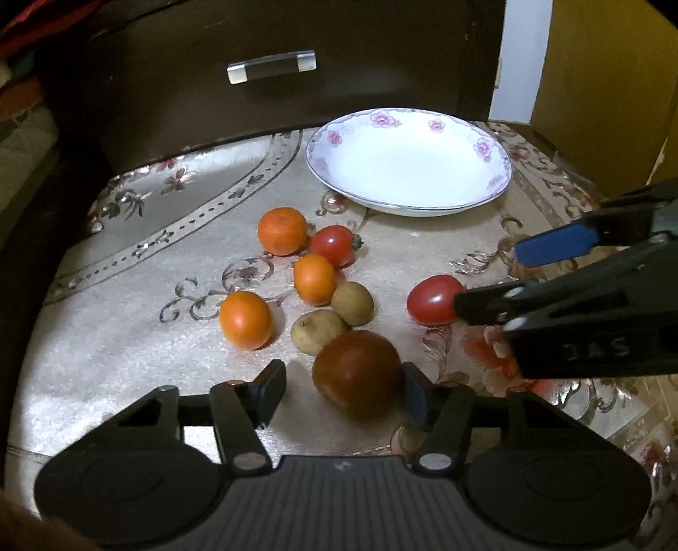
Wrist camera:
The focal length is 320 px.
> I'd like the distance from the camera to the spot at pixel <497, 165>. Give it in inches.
around 9.5 inches
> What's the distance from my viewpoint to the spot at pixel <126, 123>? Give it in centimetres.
around 26.6 centimetres
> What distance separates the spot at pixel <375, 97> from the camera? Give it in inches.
around 12.3 inches
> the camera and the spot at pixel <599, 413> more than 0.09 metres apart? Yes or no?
yes
